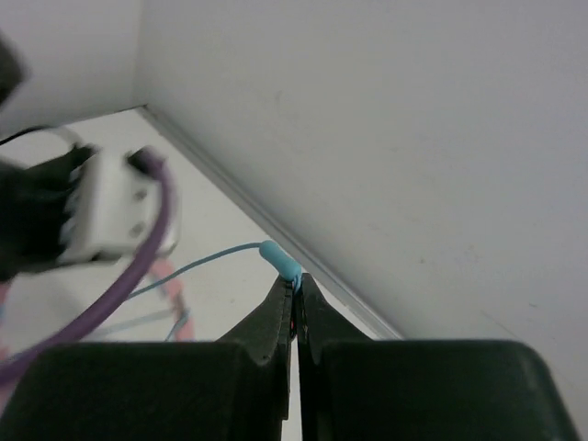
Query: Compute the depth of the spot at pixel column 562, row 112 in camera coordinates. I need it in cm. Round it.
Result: 44
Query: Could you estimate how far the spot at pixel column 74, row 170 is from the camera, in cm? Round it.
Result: 23
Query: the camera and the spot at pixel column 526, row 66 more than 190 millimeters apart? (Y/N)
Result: Y
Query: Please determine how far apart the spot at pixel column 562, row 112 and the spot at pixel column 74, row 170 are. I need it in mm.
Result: 538
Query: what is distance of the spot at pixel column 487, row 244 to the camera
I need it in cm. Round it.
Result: 56
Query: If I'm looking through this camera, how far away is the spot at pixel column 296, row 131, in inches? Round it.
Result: 27
